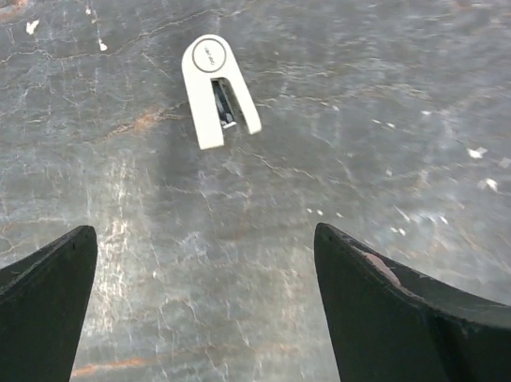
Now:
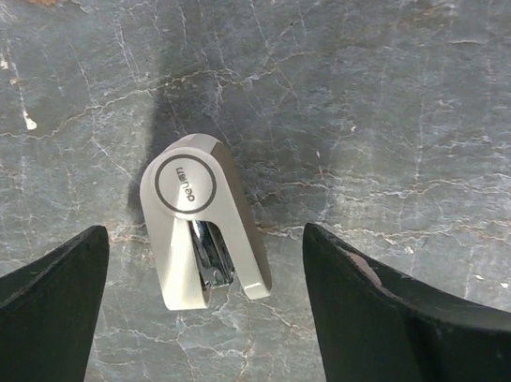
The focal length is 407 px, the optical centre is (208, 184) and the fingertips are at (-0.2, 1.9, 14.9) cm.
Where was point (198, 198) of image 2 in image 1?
[216, 63]
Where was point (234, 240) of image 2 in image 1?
[238, 87]
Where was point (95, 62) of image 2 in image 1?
[145, 7]
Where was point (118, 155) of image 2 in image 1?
[159, 63]
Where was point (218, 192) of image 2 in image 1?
[228, 59]
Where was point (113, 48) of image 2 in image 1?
out of view
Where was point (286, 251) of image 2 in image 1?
[265, 116]
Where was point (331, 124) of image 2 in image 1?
[281, 36]
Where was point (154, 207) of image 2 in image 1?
[192, 73]
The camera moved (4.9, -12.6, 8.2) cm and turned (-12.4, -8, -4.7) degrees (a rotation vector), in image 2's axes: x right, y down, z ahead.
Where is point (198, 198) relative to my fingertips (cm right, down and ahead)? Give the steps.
Same point in image 1: (216, 63)
Lens distortion: small
Without the rotation = (216, 63) rotated by (12.4, 8, 4.7) degrees = (292, -40)
Disparity in y = -40 − 198 = -238 px
Pixels from centre = -40 − 184 = -224 px
Depth = (focal length × move down − pixels from centre × move ahead) / disparity = (407 × (-12.6) − (-224) × 8.2) / (-238) = (-5128.2 − (-1836.8)) / (-238) = -3291.4 / (-238) = 13.8 cm
Right of the camera = (x − centre x) × depth / focal length = (198 − 208) × 13.8 / 407 = -0.3 cm
Down from the camera = (y − centre y) × depth / focal length = (198 − 184) × 13.8 / 407 = 0.5 cm
Offset = (right, down, depth) − fingertips = (-0.3, 0.5, 13.8) − (-0.2, 1.9, 14.9) = (-0.1, -1.4, -1.1) cm
If I closed now, would that point be between the fingertips? maybe
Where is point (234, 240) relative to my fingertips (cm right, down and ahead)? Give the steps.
Same point in image 1: (238, 87)
Lens distortion: small
Without the rotation = (238, 87) rotated by (12.4, 8, 4.7) degrees = (314, -11)
Disparity in y = -11 − 240 = -251 px
Pixels from centre = -11 − 184 = -195 px
Depth = (focal length × move down − pixels from centre × move ahead) / disparity = (407 × (-12.6) − (-195) × 8.2) / (-251) = (-5128.2 − (-1599)) / (-251) = -3529.2 / (-251) = 14.1 cm
Right of the camera = (x − centre x) × depth / focal length = (234 − 208) × 14.1 / 407 = 0.9 cm
Down from the camera = (y − centre y) × depth / focal length = (240 − 184) × 14.1 / 407 = 1.9 cm
Offset = (right, down, depth) − fingertips = (0.9, 1.9, 14.1) − (-0.2, 1.9, 14.9) = (1.1, 0.0, -0.8) cm
If I closed now, would that point be between the fingertips? yes
